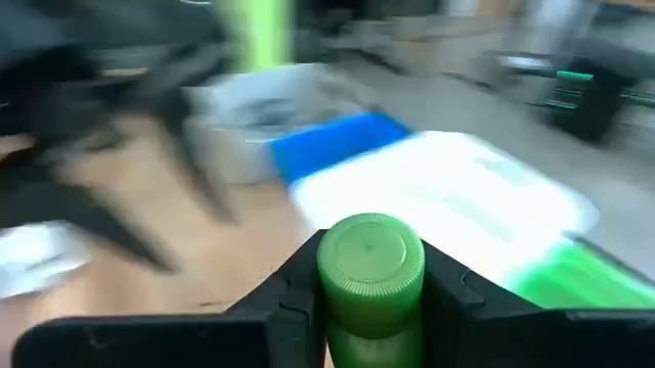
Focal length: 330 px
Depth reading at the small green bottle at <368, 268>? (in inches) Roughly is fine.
3 inches
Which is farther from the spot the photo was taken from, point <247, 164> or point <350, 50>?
Point <350, 50>
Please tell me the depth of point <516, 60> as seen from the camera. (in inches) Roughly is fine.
120 inches
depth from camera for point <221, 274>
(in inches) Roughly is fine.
12 inches
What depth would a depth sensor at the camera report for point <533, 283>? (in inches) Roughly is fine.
11 inches
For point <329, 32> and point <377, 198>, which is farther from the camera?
Point <329, 32>
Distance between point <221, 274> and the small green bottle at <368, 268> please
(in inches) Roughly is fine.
10 inches
